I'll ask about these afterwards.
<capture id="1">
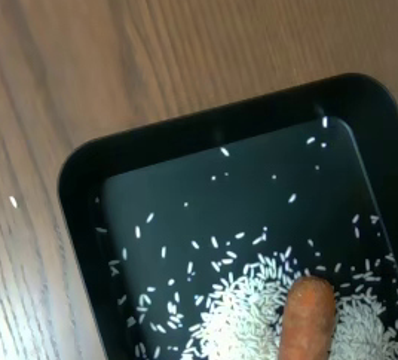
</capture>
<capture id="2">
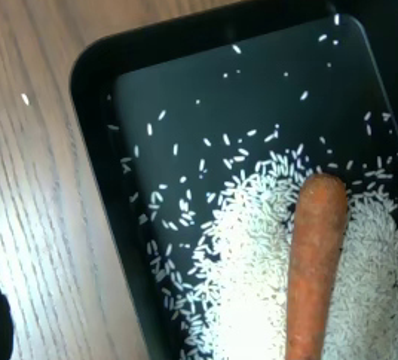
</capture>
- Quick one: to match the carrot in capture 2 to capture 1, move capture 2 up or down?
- Down
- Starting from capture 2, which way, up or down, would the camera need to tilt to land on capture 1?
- Up
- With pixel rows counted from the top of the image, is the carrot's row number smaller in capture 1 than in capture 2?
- No
